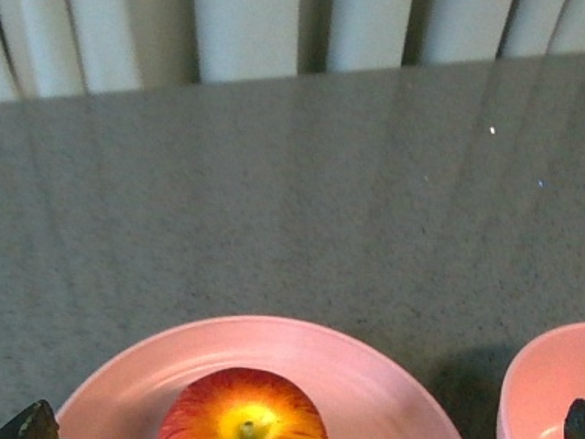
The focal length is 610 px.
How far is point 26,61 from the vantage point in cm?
51.5

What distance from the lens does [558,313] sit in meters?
0.38

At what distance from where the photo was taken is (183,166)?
0.47 m

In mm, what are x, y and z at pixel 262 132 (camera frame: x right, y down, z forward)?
(-26, -72, 520)

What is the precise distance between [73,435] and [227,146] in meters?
0.29

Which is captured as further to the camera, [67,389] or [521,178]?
[521,178]

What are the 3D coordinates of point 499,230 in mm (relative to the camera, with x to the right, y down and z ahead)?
(144, 8, 439)

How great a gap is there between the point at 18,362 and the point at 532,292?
31.2 cm

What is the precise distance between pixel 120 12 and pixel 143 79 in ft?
0.23

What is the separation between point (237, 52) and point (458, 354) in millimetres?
349

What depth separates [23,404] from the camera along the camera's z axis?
29.4 centimetres

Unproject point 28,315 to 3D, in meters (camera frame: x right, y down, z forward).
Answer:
(-0.156, 0.056, 0.343)

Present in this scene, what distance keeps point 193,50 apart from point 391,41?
0.19 m

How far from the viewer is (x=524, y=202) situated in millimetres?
468

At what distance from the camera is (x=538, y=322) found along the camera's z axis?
371mm

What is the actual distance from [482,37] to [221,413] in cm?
51.7

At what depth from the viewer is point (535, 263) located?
0.41m

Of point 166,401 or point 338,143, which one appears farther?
point 338,143

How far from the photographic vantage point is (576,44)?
2.191 ft

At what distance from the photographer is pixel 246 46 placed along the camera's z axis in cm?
56.4

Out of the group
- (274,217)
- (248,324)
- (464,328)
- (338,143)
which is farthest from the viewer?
(338,143)

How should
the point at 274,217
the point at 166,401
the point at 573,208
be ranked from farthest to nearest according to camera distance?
the point at 573,208
the point at 274,217
the point at 166,401

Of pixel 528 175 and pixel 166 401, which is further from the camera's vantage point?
pixel 528 175
